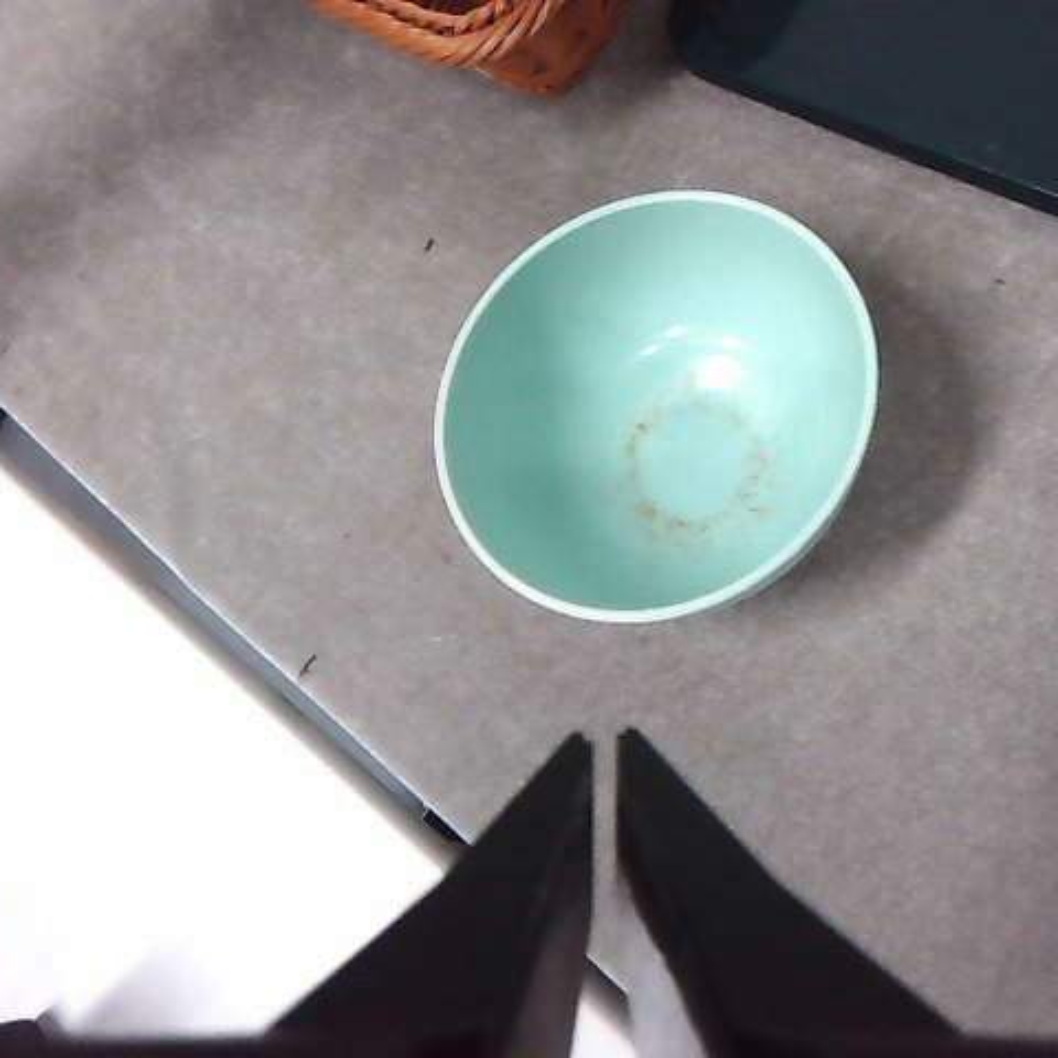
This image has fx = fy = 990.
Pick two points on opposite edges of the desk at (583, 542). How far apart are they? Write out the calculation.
True size ≈ 25.4 cm
Edges: (473, 835), (749, 105)
Apparent size = √((749 - 473)² + (835 - 105)²) = 780 px
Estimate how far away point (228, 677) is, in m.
0.35
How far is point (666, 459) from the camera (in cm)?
31.0
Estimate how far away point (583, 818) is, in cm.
10.1
